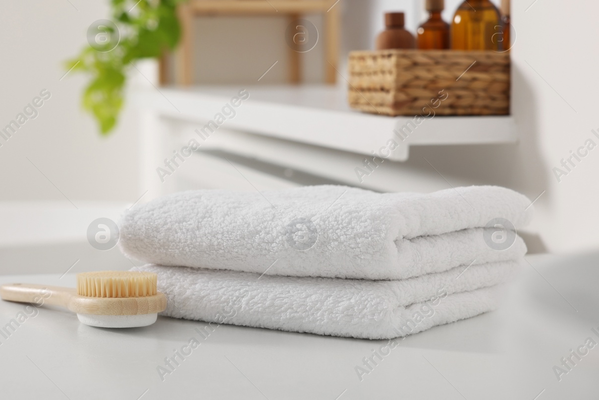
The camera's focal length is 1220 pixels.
**Could you tell me how long the bottom folded towel at [332, 299] is in the real world in cm?**
34.5 cm

**In the real world, how long is the top folded towel at [326, 229] in cm?**
38.6 cm

**Depth of the top folded towel at [326, 229] from the viewer in cm?**
112.2 cm

**Estimate the distance between the camera and the bottom folded towel at [332, 299]. [cm]**
112.9 cm

